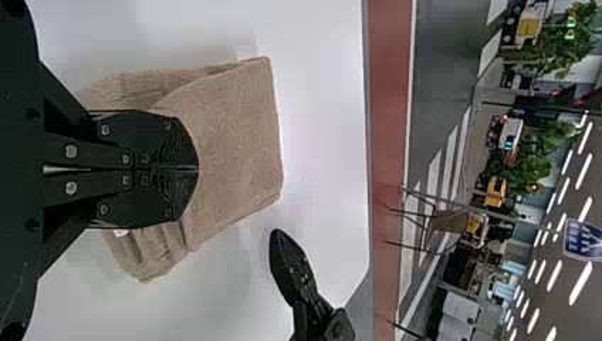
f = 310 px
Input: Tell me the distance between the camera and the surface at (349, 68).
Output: Approximately 0.5 metres.
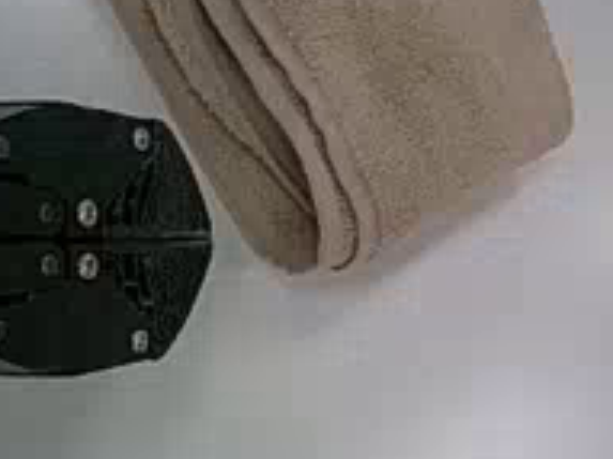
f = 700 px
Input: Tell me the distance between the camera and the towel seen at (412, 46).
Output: Approximately 0.3 metres.
